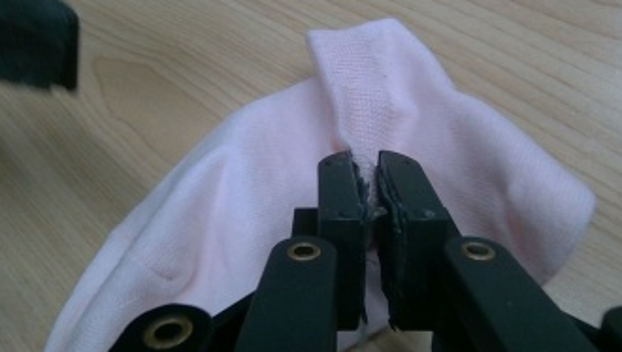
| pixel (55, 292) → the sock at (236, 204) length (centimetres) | 6 |
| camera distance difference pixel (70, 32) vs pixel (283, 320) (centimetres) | 5 |
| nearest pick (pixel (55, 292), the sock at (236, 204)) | sock at (236, 204) |
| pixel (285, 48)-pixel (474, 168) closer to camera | pixel (474, 168) |
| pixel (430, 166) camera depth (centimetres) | 10 |
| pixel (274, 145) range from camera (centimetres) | 10 |
